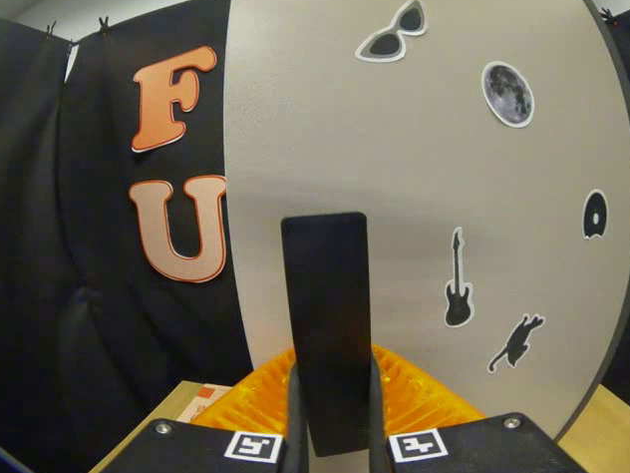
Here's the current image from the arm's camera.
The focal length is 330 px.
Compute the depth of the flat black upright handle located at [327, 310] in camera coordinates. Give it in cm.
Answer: 13.2 cm.
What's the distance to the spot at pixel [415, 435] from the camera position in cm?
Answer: 7.3 cm.
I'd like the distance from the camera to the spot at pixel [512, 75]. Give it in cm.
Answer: 15.7 cm.
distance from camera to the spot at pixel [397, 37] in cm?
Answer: 14.6 cm.
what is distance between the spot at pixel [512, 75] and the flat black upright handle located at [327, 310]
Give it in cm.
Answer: 19.7 cm.
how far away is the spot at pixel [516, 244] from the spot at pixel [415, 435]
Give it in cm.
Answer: 15.6 cm.
